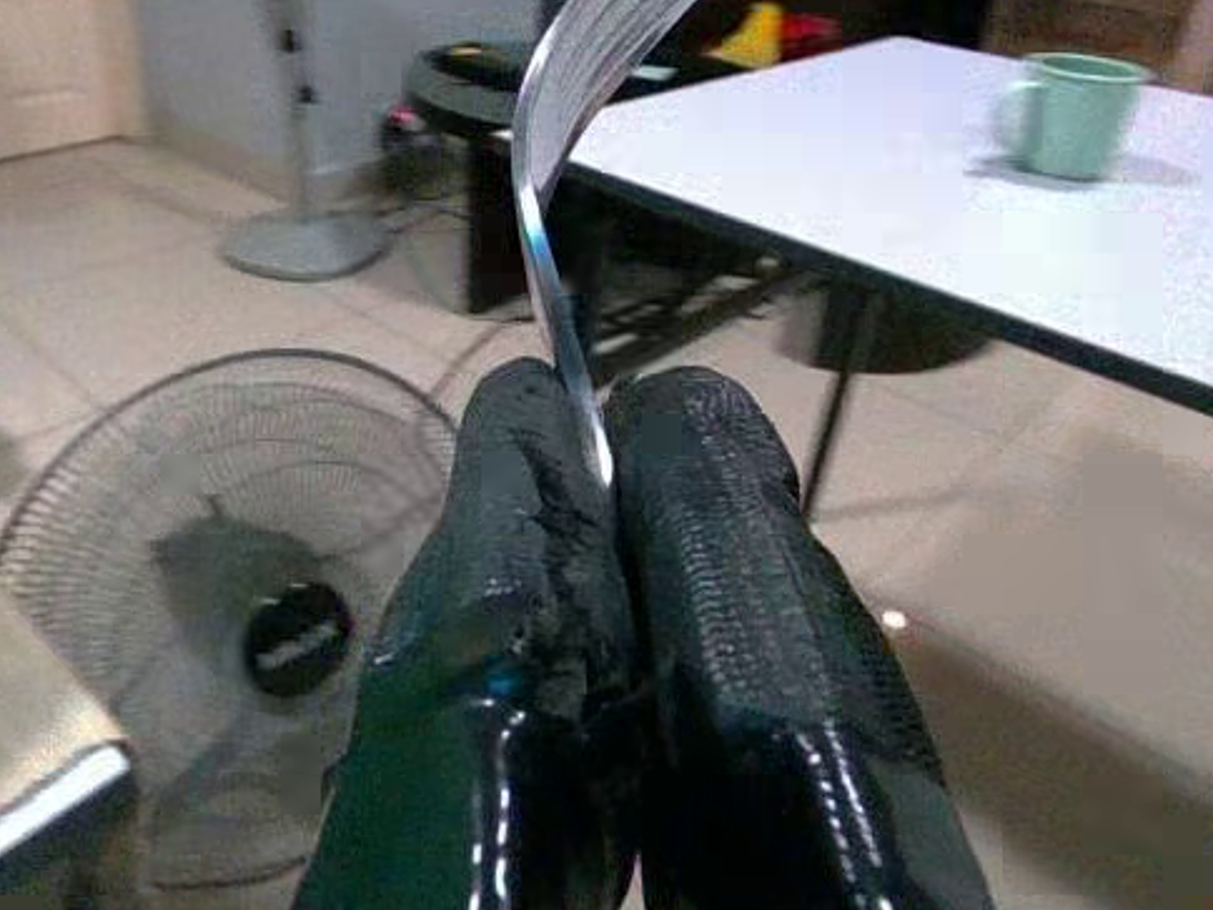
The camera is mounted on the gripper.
Can you estimate how wide the mug actually is, in inches? No need to be exact.
Answer:
3 inches
Distance of the fan at [239, 670] relative to the mug at [1063, 114], in inches? No need to be exact.
Answer:
28 inches
How far is the fan at [239, 670] from me, looking through this camera, in inches? No need to be exact.
Answer:
30 inches
